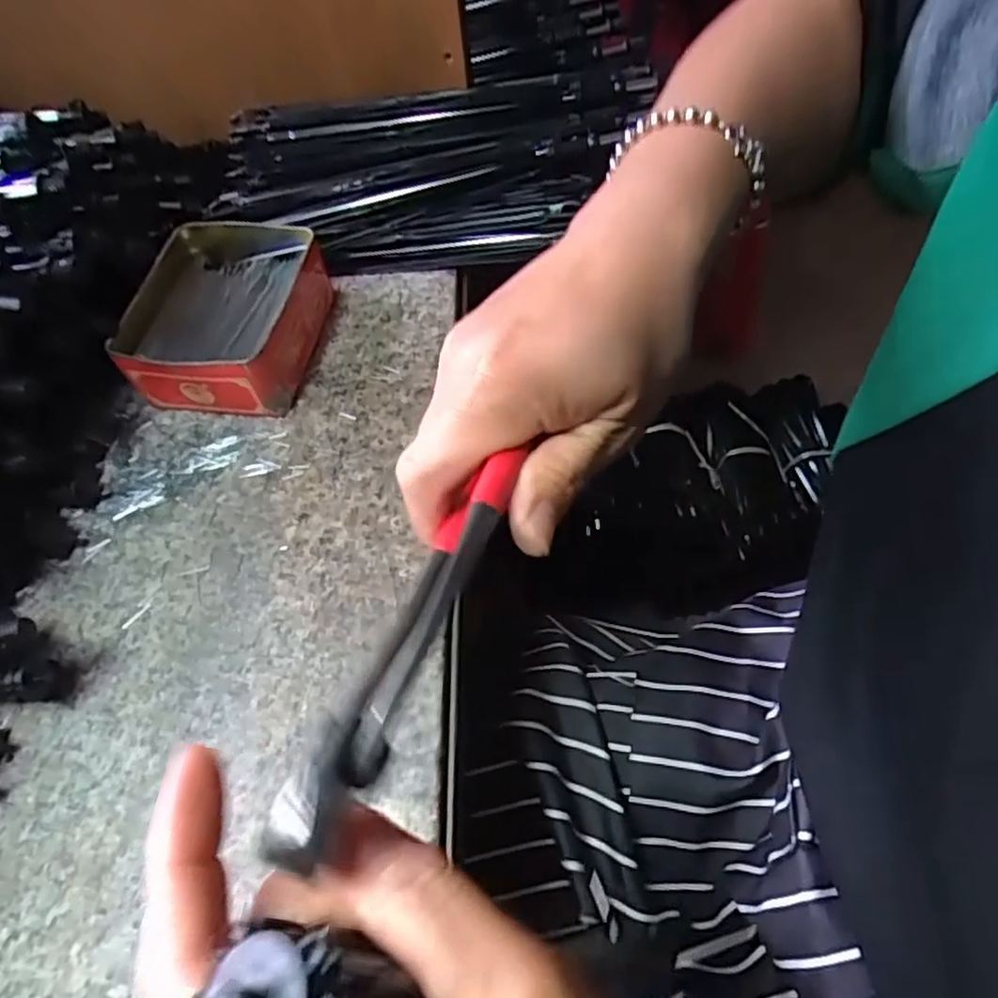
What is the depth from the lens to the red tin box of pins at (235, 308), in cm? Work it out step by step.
Opposite edges: (121, 319), (328, 319)
Real span across the line of sight ~ 13.0 cm
Span in the image = 328 - 121 = 207 px
Focal length ~ 680 px
Depth = focal length * real span / span in the image = 680 * 13.0 / 207 = 42.7 cm
